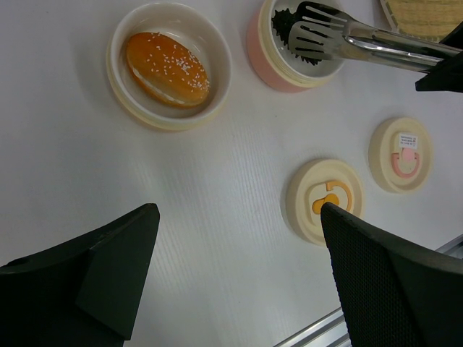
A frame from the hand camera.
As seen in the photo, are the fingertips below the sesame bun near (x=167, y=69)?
Yes.
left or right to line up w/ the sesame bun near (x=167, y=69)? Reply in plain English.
Aligning the TCP with the sesame bun near (x=167, y=69) requires a shift to the left.
